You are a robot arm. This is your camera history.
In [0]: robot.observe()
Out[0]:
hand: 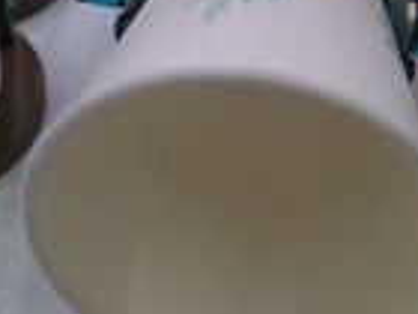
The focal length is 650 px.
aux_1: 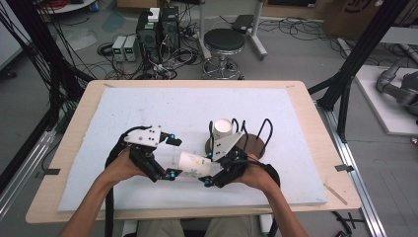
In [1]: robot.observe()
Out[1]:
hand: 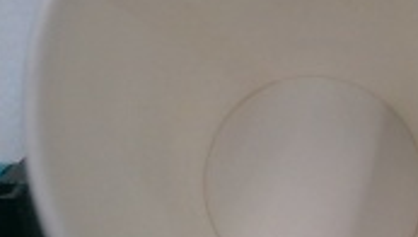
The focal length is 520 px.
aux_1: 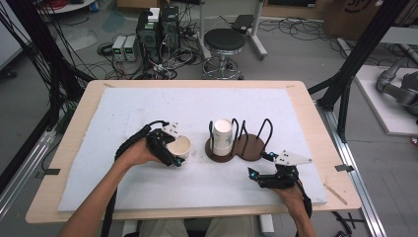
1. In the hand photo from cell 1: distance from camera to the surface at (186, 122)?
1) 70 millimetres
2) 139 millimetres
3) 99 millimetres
3
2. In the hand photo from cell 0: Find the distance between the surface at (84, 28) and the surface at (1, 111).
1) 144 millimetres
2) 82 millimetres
2
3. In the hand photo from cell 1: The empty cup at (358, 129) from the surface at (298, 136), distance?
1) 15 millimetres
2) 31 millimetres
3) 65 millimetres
1
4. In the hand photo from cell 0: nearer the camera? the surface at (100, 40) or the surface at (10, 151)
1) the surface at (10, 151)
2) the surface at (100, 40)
1
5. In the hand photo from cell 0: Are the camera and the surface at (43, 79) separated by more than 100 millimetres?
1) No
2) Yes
2
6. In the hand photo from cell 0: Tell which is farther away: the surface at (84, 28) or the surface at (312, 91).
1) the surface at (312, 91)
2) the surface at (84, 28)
2
